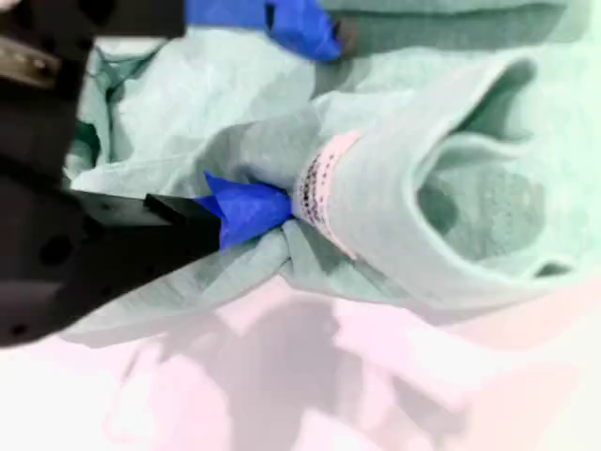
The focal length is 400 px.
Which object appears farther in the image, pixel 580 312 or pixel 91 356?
pixel 91 356

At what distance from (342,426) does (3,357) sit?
0.161 meters

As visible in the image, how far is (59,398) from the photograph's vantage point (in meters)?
0.150

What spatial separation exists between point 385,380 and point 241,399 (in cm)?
4.3

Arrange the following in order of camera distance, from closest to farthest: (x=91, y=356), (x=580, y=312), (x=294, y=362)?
(x=580, y=312)
(x=294, y=362)
(x=91, y=356)

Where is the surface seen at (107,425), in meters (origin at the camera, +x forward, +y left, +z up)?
(0.134, 0.069, -0.074)

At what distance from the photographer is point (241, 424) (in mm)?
109

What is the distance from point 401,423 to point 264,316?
4.6 centimetres

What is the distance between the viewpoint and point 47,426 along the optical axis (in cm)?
14.9

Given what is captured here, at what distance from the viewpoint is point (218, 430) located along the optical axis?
0.112 m

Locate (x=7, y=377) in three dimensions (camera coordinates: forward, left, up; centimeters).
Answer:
(17.0, 12.9, -7.2)

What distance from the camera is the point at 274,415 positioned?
0.104m

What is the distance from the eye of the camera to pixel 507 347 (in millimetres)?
81

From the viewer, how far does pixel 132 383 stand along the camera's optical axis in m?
0.133

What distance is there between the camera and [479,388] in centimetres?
8.2

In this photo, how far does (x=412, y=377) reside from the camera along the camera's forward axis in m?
0.089

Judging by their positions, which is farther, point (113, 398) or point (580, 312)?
point (113, 398)

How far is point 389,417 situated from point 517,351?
1.24 inches

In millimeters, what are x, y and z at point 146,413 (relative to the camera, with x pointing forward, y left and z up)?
(127, 54, -66)

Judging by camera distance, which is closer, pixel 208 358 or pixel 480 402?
pixel 480 402

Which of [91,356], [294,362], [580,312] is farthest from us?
[91,356]
